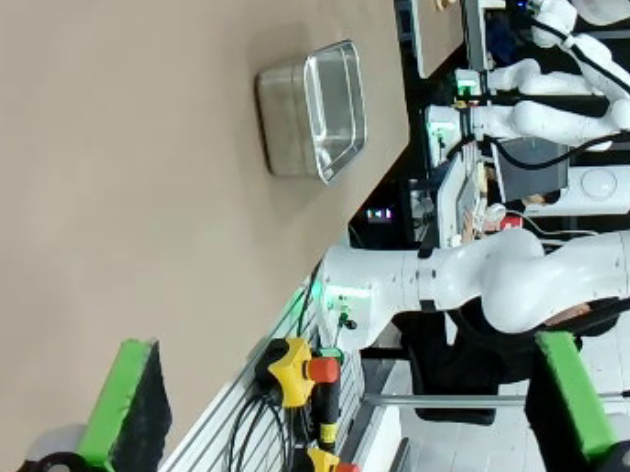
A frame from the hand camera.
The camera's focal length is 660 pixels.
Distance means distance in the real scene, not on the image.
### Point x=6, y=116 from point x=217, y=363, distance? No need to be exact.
approx. 11 in

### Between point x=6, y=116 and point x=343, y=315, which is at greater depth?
point x=343, y=315

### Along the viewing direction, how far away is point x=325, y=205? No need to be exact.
approx. 31 in

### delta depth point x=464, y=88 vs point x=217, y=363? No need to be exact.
approx. 90 in

